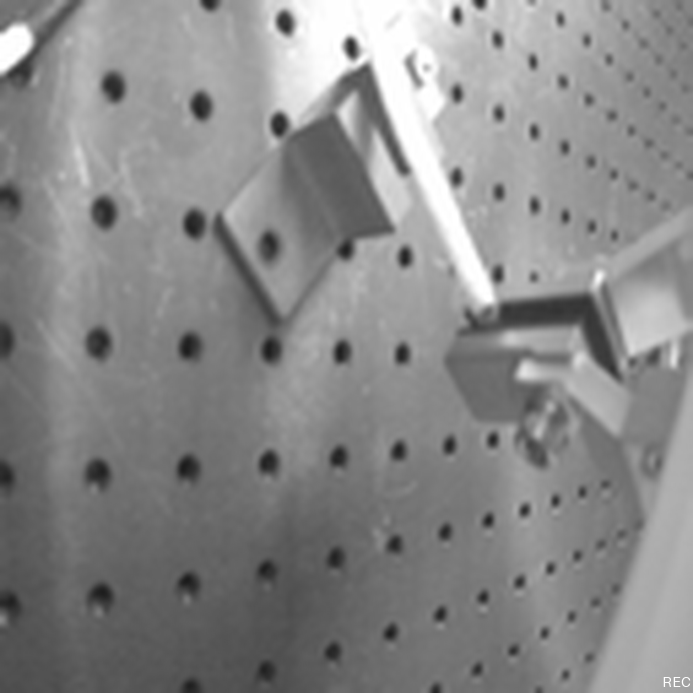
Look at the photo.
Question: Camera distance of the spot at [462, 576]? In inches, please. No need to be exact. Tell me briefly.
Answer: The spot at [462, 576] sits about 8 inches away.

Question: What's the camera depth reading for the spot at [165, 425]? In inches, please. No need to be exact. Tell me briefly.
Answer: Roughly 6 inches from the viewpoint.

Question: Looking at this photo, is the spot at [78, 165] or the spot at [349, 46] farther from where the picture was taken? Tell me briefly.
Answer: It's the spot at [349, 46].

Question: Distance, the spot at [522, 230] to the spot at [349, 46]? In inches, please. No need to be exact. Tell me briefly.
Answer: I'd say 4 inches.

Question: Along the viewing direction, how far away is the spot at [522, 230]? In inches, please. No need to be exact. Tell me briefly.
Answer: About 9 inches.

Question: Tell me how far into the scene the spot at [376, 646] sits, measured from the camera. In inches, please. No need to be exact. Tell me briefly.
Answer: Close to 7 inches.

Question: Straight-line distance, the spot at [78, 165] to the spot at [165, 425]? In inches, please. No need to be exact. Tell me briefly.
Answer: 2 inches or so.

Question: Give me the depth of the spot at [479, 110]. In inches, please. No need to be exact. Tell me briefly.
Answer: It's about 8 inches away.

